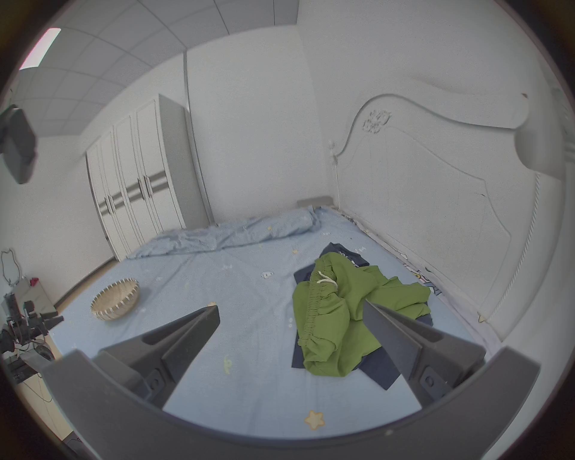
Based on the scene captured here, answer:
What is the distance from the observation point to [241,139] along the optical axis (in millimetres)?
1634

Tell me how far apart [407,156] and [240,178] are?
5.668 ft

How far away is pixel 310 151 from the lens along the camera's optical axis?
169.6cm

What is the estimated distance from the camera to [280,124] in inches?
62.34

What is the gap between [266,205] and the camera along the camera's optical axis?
6.289 ft

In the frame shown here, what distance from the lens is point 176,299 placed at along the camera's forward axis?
505mm

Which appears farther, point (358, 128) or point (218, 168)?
point (218, 168)

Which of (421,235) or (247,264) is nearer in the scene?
(421,235)

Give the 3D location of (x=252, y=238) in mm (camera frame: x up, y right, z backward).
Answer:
(-45, -203, -912)

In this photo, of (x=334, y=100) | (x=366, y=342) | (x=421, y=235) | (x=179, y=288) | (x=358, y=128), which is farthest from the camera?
(x=334, y=100)

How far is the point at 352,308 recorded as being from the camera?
291mm

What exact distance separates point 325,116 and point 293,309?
156.1 centimetres

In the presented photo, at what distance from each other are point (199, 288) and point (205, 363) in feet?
1.113

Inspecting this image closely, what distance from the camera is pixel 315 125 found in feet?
5.213

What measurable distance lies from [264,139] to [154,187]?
51.95 inches

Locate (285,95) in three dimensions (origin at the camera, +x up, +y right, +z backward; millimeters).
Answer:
(1566, -13, -1450)

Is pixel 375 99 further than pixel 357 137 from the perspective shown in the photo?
No

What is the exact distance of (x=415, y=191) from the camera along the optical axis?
0.416 meters

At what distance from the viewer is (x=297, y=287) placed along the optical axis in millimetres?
428

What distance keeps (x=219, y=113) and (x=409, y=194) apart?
2069 millimetres

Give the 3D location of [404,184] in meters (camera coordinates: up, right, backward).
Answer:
(0.166, 0.428, -0.467)

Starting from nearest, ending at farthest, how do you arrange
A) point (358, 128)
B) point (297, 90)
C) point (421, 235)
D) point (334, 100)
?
point (421, 235) → point (358, 128) → point (334, 100) → point (297, 90)

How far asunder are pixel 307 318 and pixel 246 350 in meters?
0.173
